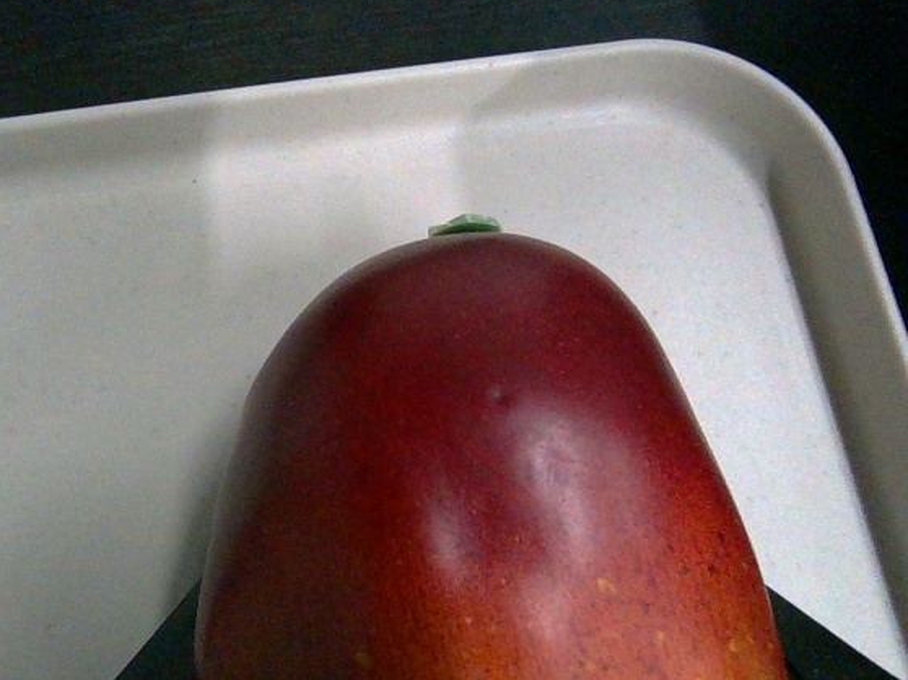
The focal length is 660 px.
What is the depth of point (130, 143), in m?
0.126
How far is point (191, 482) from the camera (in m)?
0.114
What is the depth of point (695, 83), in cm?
12.3
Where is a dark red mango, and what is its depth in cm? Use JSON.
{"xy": [493, 518], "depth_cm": 6.0}
